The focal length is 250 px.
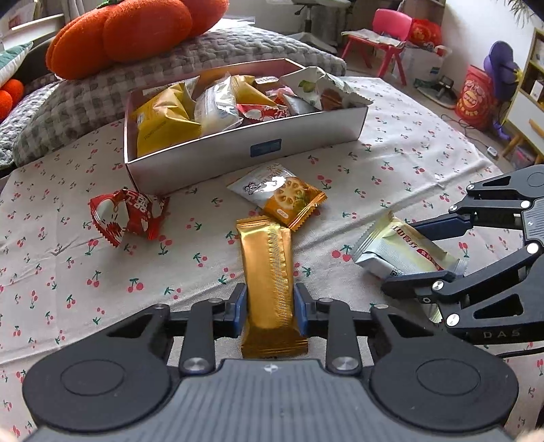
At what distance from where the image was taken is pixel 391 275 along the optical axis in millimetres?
158

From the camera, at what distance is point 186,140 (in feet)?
0.646

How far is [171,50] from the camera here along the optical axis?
1.064ft

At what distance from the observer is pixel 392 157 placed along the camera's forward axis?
0.860ft

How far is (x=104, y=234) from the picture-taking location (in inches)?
6.63

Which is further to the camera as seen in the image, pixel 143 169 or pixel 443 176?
pixel 443 176

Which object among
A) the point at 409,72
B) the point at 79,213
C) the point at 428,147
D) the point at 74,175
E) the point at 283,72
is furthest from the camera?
the point at 409,72

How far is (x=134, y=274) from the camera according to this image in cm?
17.6

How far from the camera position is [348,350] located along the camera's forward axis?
0.214 feet

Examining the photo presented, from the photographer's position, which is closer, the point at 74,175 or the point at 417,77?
the point at 74,175

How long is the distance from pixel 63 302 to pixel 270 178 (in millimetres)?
213

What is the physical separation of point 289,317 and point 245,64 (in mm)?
364

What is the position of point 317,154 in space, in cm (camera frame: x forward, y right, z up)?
(25.4, 5.0, 8.0)

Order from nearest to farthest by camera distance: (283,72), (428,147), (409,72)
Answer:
(428,147) < (283,72) < (409,72)

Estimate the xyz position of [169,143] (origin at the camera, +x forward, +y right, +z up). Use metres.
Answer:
(0.196, -0.086, 0.075)

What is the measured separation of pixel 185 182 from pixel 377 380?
0.216 metres

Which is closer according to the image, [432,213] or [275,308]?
[275,308]

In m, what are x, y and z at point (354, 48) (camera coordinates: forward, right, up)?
(1.415, 0.618, 1.330)

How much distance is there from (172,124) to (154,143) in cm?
2.3

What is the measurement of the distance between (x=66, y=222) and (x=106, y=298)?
4.54 inches

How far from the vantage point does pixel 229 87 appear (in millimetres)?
251

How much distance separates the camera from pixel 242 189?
0.682ft
